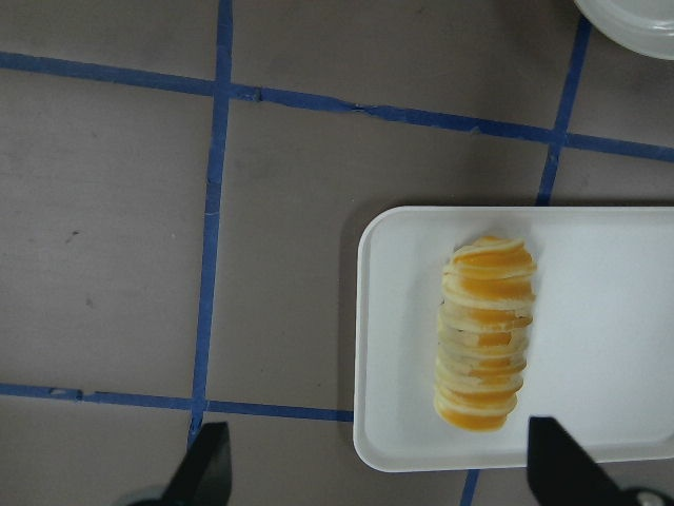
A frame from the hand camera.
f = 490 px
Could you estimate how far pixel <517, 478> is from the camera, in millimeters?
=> 428 mm.
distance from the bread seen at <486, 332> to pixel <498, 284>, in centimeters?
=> 3.5 cm.
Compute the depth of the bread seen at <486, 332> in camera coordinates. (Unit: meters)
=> 0.336 m.
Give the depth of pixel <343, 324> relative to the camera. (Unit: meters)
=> 0.375 m.
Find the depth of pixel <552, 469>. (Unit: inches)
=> 5.1 in.
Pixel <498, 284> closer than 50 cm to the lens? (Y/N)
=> Y.
